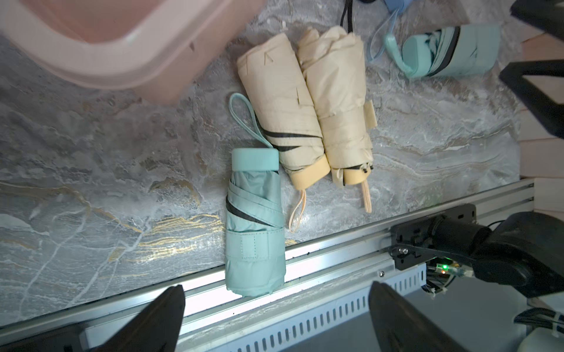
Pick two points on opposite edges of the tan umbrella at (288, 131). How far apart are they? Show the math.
Real size ≈ 6.2 cm
Opposite edges: (267, 139), (318, 122)
Apparent size = sqrt((318 - 267)^2 + (139 - 122)^2) = 54 px
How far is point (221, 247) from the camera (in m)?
0.239
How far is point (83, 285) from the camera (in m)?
0.199
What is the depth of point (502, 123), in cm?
39.4
